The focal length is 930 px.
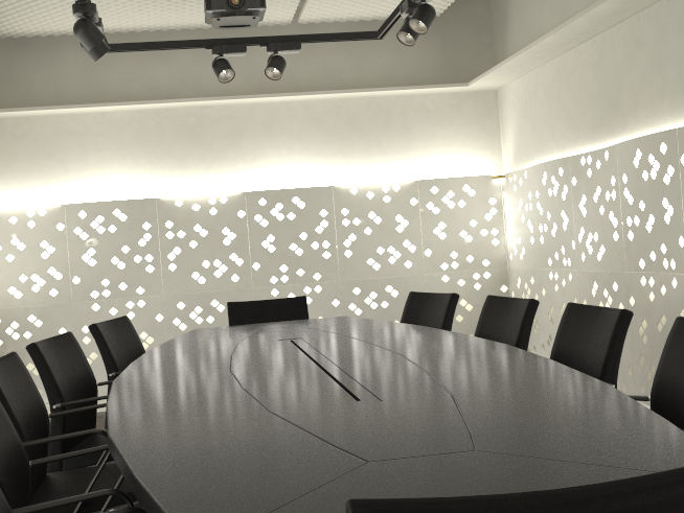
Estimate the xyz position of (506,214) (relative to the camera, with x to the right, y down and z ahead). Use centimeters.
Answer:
(114, -29, 646)

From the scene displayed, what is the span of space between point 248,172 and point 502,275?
75.1 inches

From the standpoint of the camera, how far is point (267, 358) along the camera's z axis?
118 inches

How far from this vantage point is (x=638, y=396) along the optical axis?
2460mm

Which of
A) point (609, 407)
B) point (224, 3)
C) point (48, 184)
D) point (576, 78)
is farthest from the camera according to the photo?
point (48, 184)

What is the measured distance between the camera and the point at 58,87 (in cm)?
617

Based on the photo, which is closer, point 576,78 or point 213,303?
point 576,78

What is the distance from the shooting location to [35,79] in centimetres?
615

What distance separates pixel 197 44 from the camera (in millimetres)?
4684

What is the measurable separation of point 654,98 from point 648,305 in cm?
100

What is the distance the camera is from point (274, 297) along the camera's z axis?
6.27m

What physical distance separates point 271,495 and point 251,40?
3.71 m

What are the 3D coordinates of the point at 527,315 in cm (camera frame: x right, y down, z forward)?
(68, 21, 341)

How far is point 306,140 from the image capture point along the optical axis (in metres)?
6.44

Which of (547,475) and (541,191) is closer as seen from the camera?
(547,475)

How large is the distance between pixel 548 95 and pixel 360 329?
104 inches

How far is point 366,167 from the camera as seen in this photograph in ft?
21.3

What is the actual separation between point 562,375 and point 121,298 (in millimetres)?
4367

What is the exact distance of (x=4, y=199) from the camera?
241 inches

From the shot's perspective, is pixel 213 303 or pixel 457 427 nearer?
pixel 457 427

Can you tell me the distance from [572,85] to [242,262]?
2.47 meters

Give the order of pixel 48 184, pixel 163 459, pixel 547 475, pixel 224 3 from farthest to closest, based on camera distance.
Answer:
pixel 48 184 → pixel 224 3 → pixel 163 459 → pixel 547 475

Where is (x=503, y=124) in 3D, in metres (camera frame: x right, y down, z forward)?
(1.14, -0.93, 6.58)
